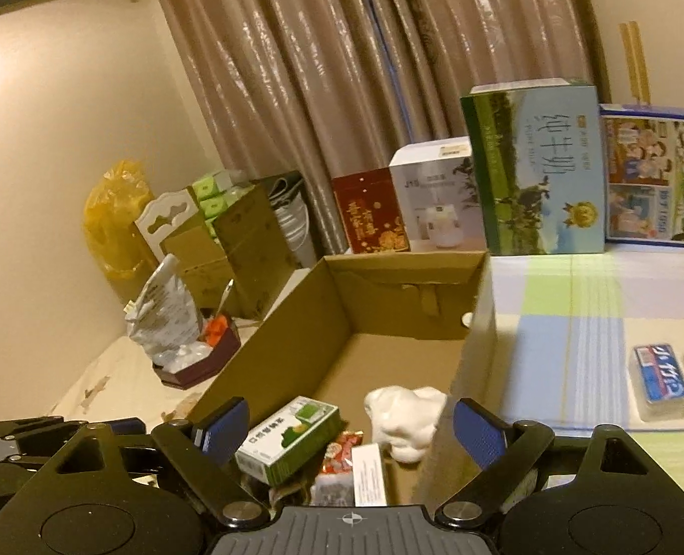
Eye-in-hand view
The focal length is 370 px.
range to the point at (394, 412) ... 13 inches
est. distance the point at (394, 412) to the point at (178, 278) ... 40 inches
the point at (605, 88) to the point at (366, 323) depth separation ... 20 inches
the point at (450, 56) distance from lens ... 47 inches
